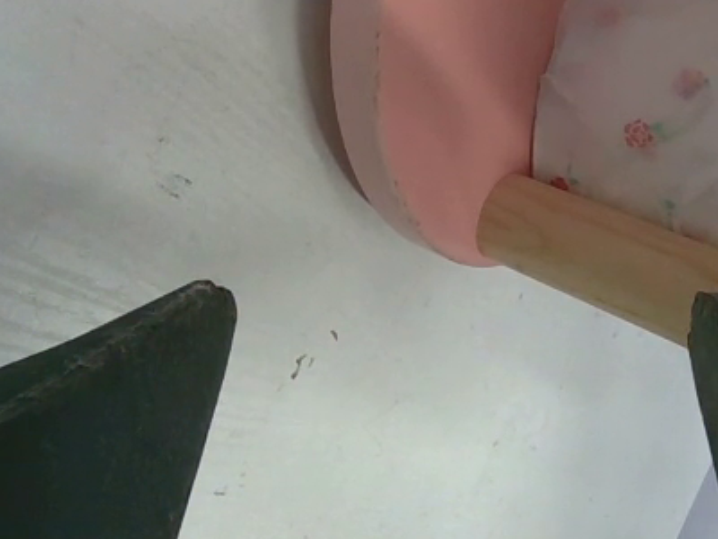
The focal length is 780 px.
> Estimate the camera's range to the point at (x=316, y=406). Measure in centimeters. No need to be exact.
27 centimeters
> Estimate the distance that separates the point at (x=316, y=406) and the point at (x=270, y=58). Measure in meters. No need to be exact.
0.12 meters
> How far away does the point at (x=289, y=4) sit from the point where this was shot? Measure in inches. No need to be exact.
8 inches
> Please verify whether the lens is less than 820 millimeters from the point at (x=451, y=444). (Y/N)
Y
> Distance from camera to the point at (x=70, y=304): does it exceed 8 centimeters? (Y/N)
Y
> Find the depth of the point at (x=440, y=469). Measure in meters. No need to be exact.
0.36 meters
